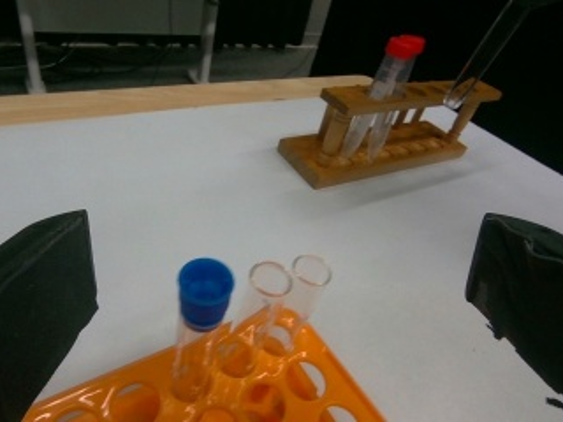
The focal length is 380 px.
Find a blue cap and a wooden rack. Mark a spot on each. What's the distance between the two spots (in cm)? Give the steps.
Blue cap: at (204, 278), depth ≈ 11.4 cm
Wooden rack: at (419, 145), depth ≈ 44.4 cm
Gap in the image plane ≈ 23.7 cm
Depth gap = 44.4 − 11.4 = 33.0 cm
Straight-line distance = √(gap in the image plane² + depth gap²) = √(23.7² + 33.0²) = 40.6 cm
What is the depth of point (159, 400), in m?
0.149
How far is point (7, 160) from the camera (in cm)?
30.7
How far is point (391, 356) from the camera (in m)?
0.239
